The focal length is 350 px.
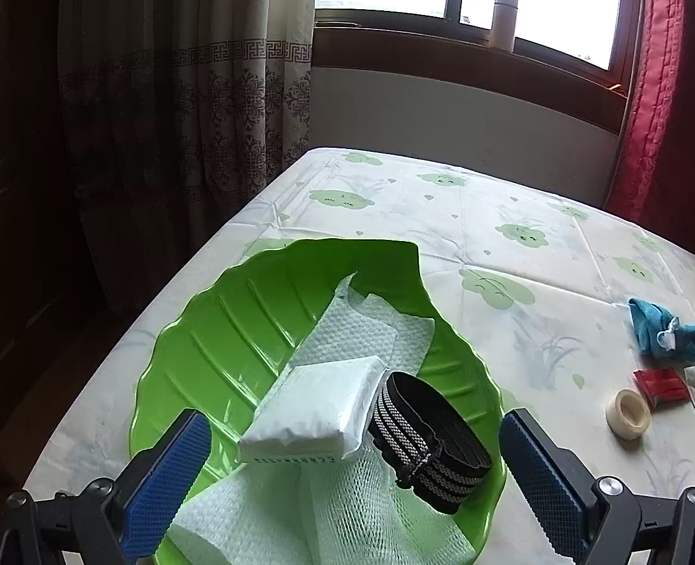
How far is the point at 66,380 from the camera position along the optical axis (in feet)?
2.947

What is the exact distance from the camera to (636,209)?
1.809ft

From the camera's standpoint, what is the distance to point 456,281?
28.4 centimetres

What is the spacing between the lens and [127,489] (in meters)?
0.061

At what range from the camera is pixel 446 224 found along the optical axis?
0.358 metres

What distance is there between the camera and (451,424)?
0.523 ft

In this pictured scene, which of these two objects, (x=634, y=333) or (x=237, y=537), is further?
(x=634, y=333)

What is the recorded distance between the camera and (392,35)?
2.308ft

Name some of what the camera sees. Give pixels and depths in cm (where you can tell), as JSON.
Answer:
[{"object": "tabletop", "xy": [557, 261], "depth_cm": 32.4}, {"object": "red wrapper", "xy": [663, 388]}, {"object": "green leaf-shaped plastic tray", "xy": [217, 342], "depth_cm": 19.6}, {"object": "beige tape roll", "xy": [628, 413], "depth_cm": 18.4}, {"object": "white soft packet", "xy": [315, 411], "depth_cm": 13.3}]

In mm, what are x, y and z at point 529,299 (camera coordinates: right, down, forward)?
(155, 12, 275)

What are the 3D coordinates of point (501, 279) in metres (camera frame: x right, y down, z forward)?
(0.134, -0.004, 0.291)

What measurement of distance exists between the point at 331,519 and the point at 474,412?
0.088m

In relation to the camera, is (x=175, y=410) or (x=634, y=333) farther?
(x=634, y=333)

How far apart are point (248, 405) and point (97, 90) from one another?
998 millimetres

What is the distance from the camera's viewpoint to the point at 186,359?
0.173m

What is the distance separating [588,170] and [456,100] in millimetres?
393

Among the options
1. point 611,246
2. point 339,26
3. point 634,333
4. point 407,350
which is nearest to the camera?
point 407,350

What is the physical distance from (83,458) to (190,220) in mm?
915
